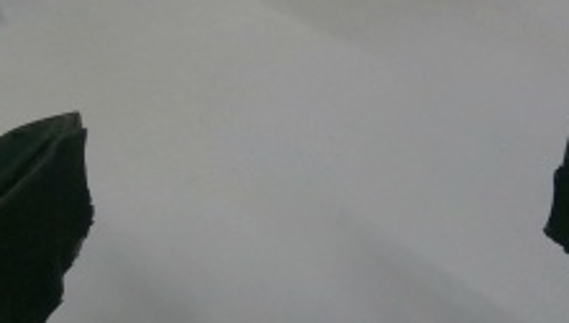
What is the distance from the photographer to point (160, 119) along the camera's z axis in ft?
0.706

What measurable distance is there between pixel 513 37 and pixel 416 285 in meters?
0.173

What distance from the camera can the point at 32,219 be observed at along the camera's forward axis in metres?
0.074

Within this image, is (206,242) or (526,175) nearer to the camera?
(206,242)

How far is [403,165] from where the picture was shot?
0.695 feet

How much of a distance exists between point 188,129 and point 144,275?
0.215 ft

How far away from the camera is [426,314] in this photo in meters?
0.169

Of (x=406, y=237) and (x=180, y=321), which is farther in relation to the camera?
(x=406, y=237)

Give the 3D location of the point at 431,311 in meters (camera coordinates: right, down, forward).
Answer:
(0.043, 0.044, 0.169)

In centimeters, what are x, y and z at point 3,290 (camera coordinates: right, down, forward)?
(-3.4, 1.6, 6.8)

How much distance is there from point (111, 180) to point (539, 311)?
0.142 m

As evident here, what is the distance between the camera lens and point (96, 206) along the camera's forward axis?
0.593ft

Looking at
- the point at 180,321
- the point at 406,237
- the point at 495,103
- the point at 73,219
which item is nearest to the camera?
the point at 73,219

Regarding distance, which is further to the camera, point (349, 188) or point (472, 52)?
point (472, 52)

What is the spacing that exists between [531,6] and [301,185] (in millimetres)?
204

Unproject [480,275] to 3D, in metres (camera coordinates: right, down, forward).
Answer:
(0.061, 0.035, 0.180)

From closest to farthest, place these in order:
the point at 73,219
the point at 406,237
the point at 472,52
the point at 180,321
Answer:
the point at 73,219 < the point at 180,321 < the point at 406,237 < the point at 472,52

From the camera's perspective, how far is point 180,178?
19.5cm

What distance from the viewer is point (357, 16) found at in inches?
11.28

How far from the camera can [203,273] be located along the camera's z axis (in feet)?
0.556

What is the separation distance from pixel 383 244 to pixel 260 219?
0.041 m

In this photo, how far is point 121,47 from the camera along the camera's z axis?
24.6 centimetres

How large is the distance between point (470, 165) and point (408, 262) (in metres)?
0.056
